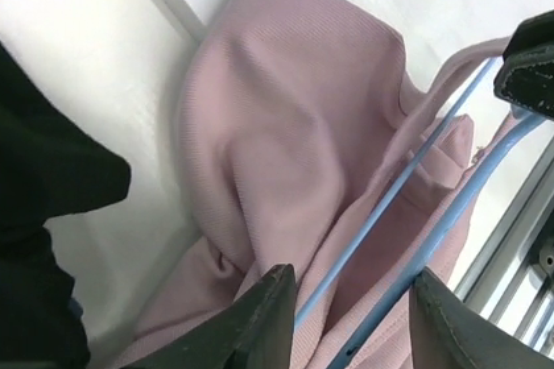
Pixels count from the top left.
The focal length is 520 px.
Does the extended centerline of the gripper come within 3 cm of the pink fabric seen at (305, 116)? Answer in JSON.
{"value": false}
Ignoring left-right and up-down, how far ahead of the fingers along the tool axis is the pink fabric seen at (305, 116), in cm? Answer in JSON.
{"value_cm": 12.5}
